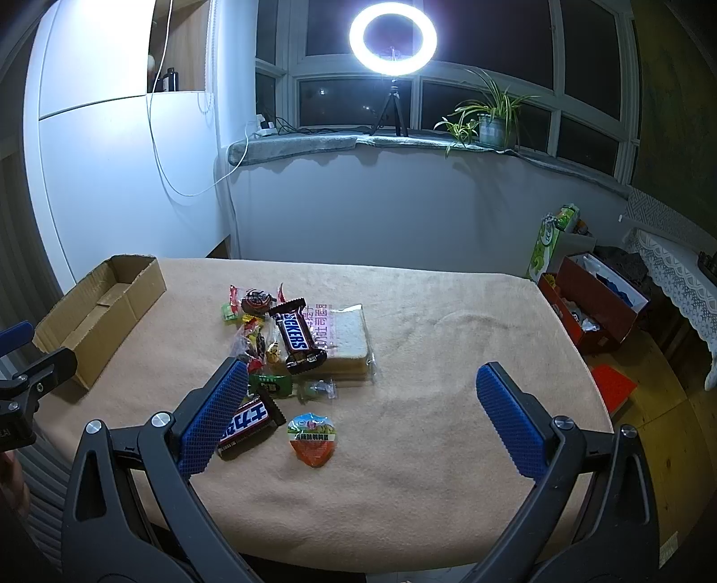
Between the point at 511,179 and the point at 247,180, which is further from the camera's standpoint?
the point at 247,180

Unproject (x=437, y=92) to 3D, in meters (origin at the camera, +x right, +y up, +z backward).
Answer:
(0.424, 1.039, -1.203)

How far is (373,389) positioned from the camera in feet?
0.888

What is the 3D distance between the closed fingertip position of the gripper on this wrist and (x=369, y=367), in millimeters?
172

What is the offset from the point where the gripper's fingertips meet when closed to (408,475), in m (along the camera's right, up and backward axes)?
(0.040, -0.127, -0.062)

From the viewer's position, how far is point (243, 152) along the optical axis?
752mm

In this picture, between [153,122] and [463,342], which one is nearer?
[463,342]

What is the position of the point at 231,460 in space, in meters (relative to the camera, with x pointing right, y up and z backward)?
(-0.116, -0.160, -0.192)

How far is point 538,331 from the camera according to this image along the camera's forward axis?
13.03 inches

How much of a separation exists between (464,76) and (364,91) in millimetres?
572

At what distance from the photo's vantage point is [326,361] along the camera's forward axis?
27.5cm

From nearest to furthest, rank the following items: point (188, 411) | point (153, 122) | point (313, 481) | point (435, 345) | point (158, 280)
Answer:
point (188, 411), point (313, 481), point (435, 345), point (158, 280), point (153, 122)

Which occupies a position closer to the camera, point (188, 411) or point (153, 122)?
point (188, 411)

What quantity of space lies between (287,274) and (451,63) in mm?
1478

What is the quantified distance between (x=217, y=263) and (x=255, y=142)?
1.586 feet

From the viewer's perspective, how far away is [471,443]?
0.212 meters

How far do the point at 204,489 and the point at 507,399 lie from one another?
0.812ft

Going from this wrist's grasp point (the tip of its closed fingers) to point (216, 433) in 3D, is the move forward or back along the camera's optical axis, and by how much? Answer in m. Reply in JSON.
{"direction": "back", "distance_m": 0.055}

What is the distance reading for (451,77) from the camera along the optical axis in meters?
1.137

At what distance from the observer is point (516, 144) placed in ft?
2.392

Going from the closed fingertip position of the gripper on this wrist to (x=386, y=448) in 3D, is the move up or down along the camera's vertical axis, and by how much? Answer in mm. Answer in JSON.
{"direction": "down", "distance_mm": 111}

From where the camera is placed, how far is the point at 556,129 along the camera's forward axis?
3.844ft

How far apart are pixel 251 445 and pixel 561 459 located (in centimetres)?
24.6

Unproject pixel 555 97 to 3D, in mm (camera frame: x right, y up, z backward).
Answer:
(1186, 1125, -1057)

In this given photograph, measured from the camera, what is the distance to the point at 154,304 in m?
0.373

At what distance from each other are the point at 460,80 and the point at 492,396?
1637 millimetres

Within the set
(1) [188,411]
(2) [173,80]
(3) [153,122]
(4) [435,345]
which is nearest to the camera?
(1) [188,411]
